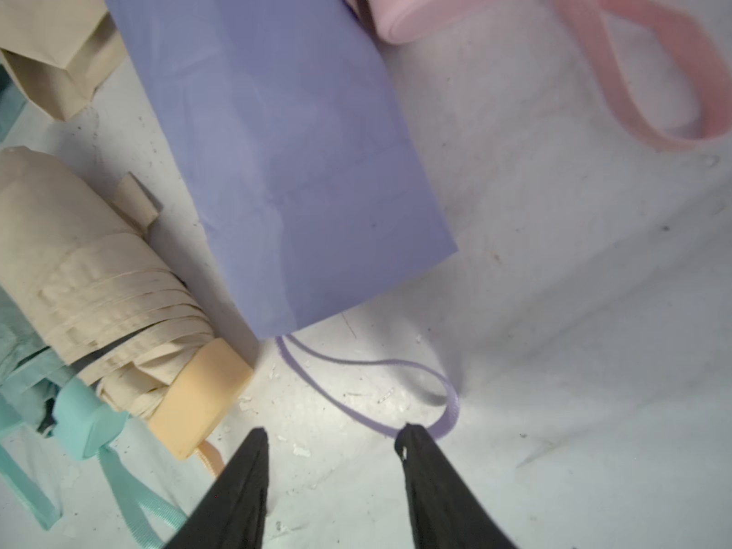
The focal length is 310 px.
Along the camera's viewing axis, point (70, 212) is 12.4 cm out.
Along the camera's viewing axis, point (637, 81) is 10.0 cm out.
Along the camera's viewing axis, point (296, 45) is 8.7 cm out.
